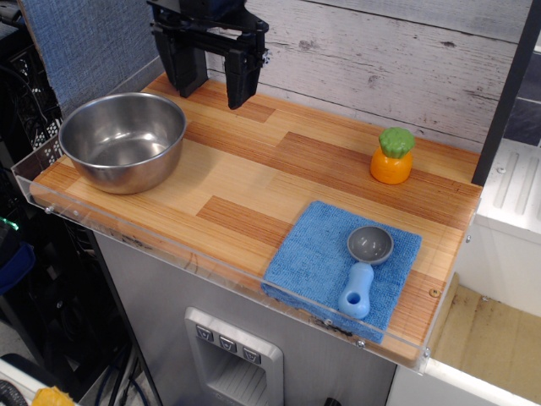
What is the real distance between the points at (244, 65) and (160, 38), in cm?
7.3
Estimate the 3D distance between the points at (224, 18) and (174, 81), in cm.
7.4
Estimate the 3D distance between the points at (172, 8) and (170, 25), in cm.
1.7
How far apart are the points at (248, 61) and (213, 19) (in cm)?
3.6
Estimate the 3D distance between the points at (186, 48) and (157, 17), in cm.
3.1
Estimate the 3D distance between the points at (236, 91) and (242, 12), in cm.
5.5
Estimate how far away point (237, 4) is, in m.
0.370
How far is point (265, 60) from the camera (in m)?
0.361
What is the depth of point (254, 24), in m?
0.347
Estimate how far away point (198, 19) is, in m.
0.354
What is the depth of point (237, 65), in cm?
35.8
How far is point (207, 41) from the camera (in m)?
0.372
